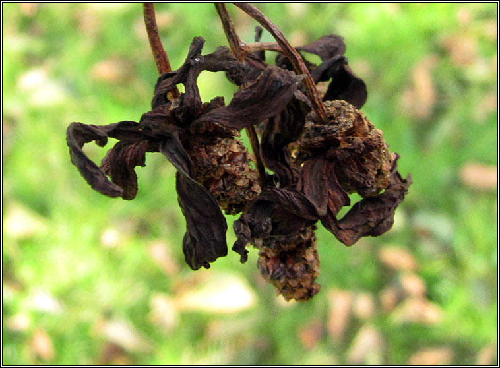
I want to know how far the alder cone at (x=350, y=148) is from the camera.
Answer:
148 millimeters
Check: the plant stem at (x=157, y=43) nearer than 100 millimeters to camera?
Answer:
no
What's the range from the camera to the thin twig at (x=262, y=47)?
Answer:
148 millimeters
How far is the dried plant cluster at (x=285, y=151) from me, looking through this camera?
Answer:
147 millimeters
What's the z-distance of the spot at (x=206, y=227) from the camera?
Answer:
140 millimeters
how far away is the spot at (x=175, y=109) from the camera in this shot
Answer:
142 millimeters
